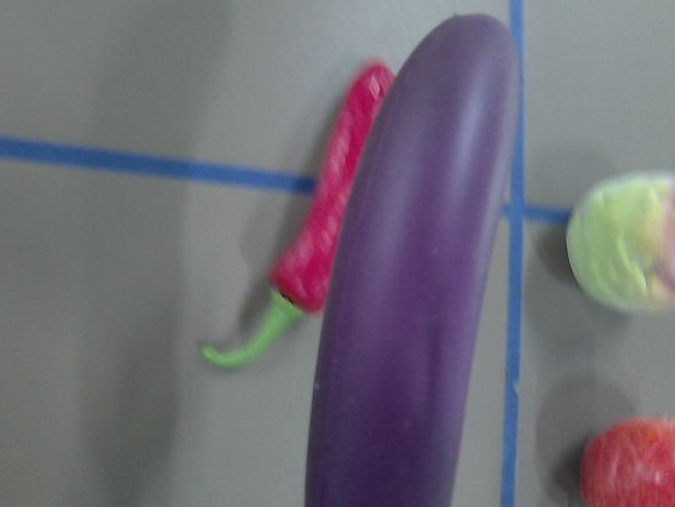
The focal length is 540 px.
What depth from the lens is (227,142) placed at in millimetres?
277

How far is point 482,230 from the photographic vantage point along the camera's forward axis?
92 mm

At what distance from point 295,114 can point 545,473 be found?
0.853 feet

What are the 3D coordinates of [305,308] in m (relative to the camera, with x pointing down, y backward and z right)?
(0.028, -0.278, -0.017)

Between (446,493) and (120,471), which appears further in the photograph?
(120,471)

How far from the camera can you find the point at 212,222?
27.2cm

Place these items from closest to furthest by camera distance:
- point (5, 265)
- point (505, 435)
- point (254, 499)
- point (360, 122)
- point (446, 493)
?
1. point (446, 493)
2. point (5, 265)
3. point (254, 499)
4. point (360, 122)
5. point (505, 435)

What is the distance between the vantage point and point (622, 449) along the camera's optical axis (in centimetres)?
31.5

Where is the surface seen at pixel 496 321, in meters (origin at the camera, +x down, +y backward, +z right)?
(0.040, -0.324, 0.095)

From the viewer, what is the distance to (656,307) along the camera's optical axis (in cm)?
30.4

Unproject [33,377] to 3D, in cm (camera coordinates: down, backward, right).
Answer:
(5.7, -24.5, -13.9)

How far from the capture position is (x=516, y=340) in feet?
1.07

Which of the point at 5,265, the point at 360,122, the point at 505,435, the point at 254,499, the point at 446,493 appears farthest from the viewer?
the point at 505,435

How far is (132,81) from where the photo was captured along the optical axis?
10.32 inches

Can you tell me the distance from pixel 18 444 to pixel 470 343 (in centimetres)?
23.6

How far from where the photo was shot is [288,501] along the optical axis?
0.909ft

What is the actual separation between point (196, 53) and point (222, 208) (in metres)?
0.08

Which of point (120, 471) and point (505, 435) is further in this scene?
point (505, 435)

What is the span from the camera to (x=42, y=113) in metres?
0.25

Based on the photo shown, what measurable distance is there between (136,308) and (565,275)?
25.1 centimetres

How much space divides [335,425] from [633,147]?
1.118 ft

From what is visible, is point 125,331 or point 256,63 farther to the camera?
point 256,63

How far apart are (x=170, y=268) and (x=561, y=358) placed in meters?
0.24
